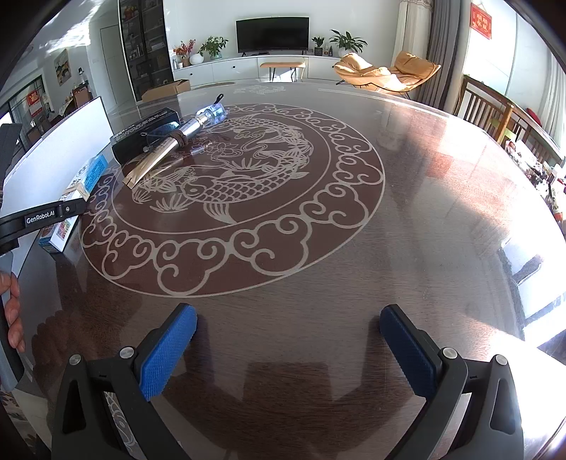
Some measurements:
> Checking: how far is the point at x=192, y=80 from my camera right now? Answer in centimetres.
209.4
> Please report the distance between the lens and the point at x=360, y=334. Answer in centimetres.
10.9
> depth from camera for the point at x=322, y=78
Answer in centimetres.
203.4
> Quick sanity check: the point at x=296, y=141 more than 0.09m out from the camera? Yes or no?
yes
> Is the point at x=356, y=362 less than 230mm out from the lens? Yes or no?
yes
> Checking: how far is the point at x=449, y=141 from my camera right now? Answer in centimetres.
27.5
